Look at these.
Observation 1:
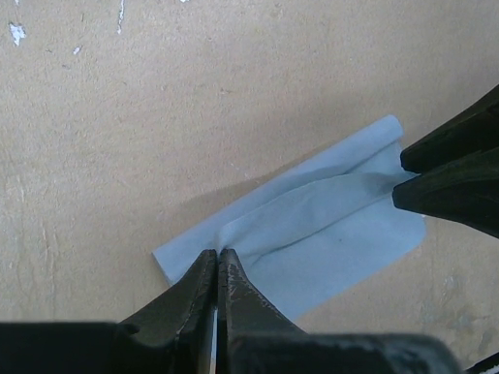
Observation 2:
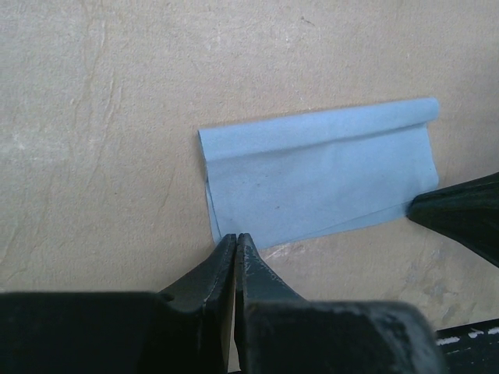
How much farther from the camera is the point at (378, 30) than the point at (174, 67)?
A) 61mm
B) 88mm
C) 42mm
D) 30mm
D) 30mm

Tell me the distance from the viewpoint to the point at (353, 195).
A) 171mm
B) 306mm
A) 171mm

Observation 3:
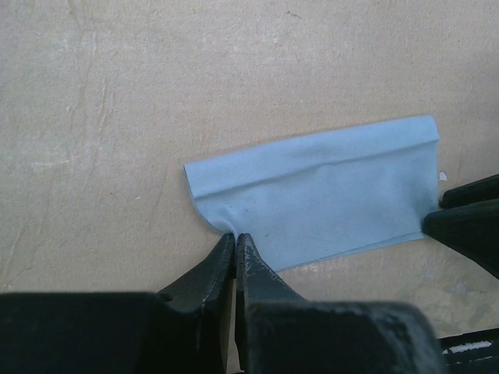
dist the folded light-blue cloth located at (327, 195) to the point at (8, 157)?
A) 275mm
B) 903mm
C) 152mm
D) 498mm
C) 152mm

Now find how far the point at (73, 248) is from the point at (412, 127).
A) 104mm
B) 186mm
B) 186mm

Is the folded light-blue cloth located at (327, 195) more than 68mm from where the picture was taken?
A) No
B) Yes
B) Yes

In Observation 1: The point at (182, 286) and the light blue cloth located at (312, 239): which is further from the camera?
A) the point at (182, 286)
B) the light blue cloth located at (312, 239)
B) the light blue cloth located at (312, 239)

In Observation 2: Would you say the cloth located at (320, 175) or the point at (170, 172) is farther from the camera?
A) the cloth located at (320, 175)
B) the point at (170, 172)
A) the cloth located at (320, 175)

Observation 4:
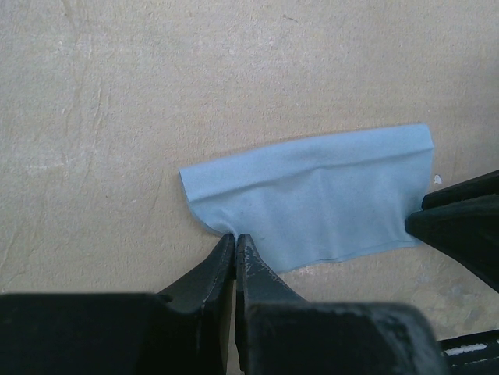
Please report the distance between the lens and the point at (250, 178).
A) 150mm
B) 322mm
A) 150mm

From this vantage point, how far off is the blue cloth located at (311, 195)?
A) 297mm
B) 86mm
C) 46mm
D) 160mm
D) 160mm

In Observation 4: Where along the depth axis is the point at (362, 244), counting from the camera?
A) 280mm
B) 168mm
B) 168mm

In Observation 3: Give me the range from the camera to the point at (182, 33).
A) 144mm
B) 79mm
A) 144mm

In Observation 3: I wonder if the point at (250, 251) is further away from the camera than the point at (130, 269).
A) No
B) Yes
A) No

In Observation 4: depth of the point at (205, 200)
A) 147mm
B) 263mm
A) 147mm

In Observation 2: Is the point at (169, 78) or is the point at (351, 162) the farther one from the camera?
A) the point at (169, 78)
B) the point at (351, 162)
B) the point at (351, 162)

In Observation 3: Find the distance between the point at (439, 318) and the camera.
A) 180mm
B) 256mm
A) 180mm

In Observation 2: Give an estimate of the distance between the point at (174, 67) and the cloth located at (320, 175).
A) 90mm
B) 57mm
A) 90mm

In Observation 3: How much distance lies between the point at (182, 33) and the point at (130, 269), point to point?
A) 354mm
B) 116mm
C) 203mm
B) 116mm

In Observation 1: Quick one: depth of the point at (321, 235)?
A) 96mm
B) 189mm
B) 189mm

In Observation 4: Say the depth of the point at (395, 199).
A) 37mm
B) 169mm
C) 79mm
B) 169mm

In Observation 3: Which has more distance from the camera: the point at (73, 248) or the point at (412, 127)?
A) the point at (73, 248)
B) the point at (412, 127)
B) the point at (412, 127)

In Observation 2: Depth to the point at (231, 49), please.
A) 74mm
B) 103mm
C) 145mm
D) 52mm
C) 145mm

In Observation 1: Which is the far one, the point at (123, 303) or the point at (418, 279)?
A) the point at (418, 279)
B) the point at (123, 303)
A) the point at (418, 279)

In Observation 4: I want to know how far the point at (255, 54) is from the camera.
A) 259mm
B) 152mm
B) 152mm

